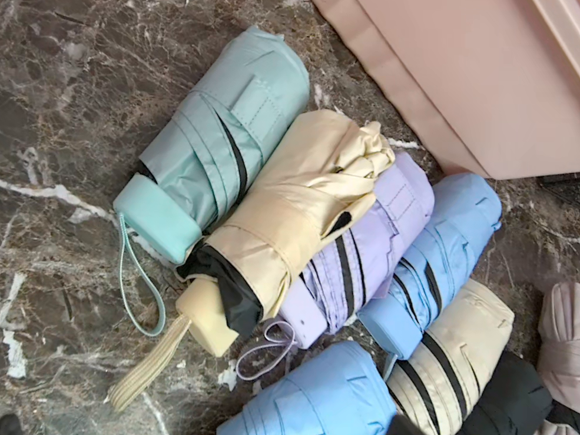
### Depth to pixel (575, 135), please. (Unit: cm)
The camera is 33.7 cm from pixel (575, 135).

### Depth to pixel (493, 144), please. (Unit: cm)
The camera is 37.0 cm from pixel (493, 144).

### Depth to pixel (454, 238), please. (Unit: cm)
The camera is 35.1 cm from pixel (454, 238).

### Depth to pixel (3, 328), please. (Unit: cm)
The camera is 18.9 cm from pixel (3, 328).

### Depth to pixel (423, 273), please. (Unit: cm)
The camera is 33.6 cm from pixel (423, 273).

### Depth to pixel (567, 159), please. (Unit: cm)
The camera is 35.6 cm from pixel (567, 159).

